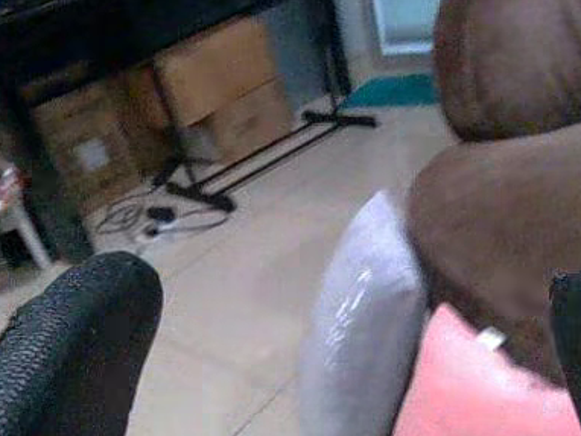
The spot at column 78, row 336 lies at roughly 73mm from the camera.
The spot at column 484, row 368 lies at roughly 651mm from the camera.
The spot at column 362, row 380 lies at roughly 829mm from the camera.
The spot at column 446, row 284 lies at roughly 752mm from the camera.
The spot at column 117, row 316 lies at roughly 84mm from the camera.
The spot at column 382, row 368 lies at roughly 816mm from the camera.
